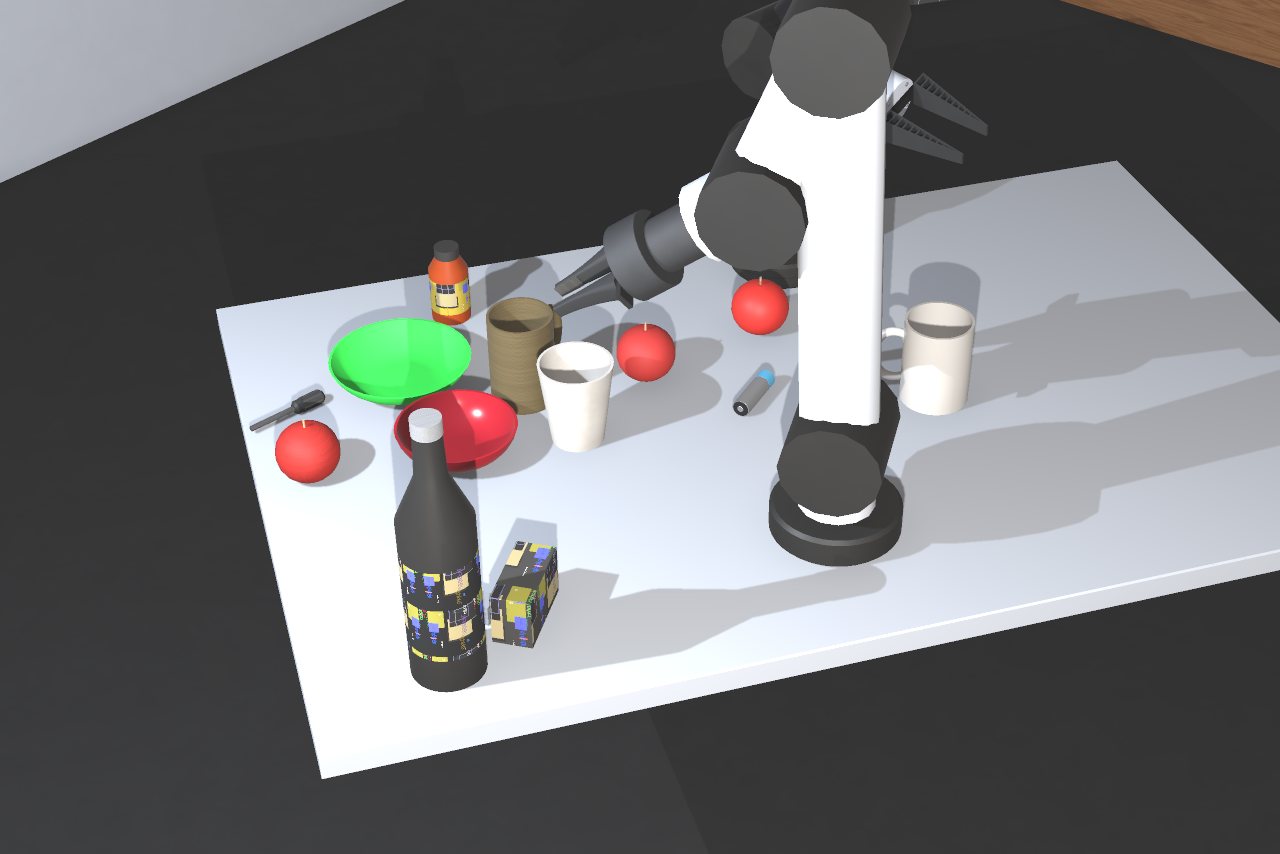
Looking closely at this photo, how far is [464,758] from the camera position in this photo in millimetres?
2982

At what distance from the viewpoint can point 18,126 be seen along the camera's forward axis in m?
4.378

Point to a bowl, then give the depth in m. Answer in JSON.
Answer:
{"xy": [465, 427], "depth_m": 2.283}

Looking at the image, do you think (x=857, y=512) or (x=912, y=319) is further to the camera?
(x=912, y=319)

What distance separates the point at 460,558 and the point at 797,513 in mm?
413

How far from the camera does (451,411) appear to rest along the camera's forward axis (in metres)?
2.288

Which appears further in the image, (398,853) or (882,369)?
(398,853)

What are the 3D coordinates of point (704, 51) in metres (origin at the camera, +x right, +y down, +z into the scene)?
(0.156, -0.908, 4.868)

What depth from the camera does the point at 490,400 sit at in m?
2.278

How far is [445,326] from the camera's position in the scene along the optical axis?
7.869ft

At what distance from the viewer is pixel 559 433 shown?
2.242 metres

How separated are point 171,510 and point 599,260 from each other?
1649 mm

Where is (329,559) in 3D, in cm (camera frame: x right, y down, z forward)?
(-32.5, 13.9, 211.0)

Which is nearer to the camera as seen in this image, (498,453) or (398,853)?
(498,453)

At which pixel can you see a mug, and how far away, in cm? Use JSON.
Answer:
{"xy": [520, 350], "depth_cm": 225.9}

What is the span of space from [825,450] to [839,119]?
360mm

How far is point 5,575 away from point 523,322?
141.1 cm

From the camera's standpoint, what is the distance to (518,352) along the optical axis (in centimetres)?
226.1

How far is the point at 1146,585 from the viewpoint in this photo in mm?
2071
